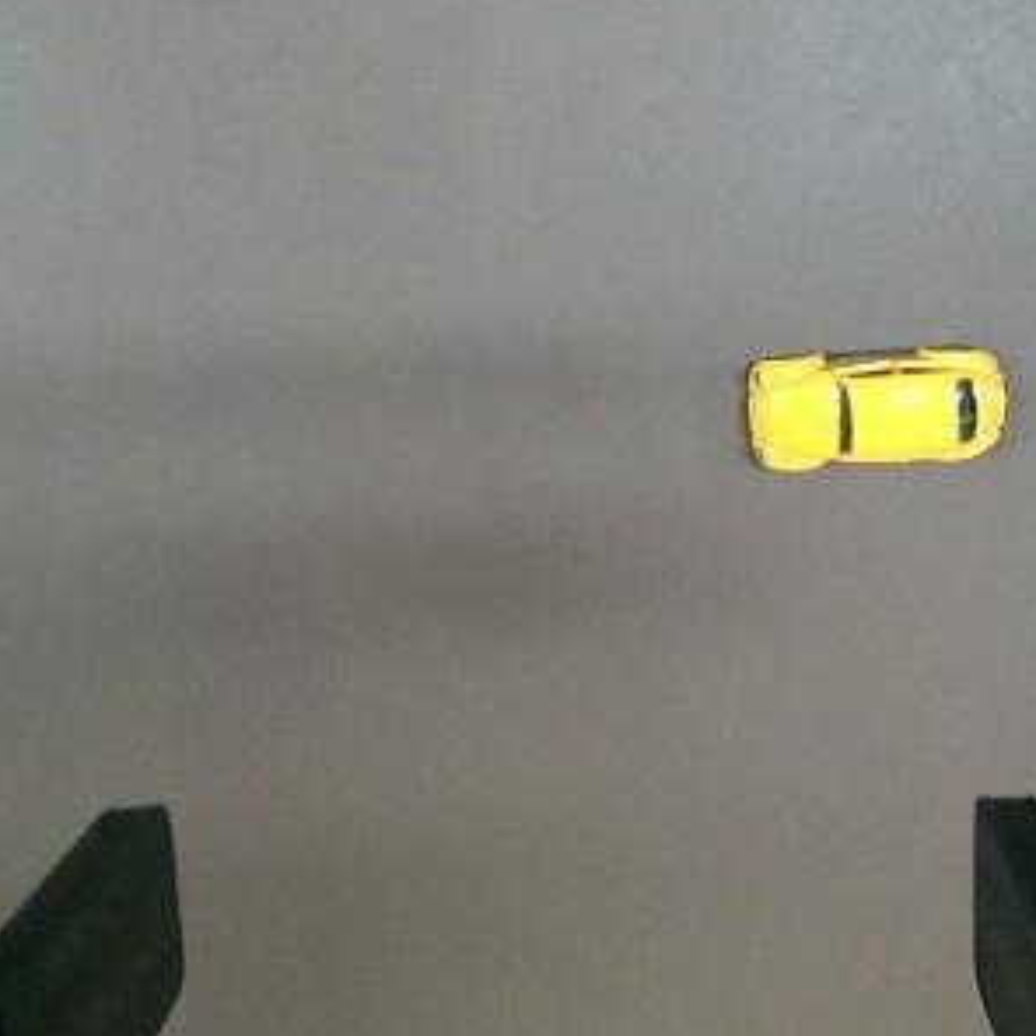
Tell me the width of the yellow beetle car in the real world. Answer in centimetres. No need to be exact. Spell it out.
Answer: five centimetres
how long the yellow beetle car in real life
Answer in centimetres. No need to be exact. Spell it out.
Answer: eleven centimetres
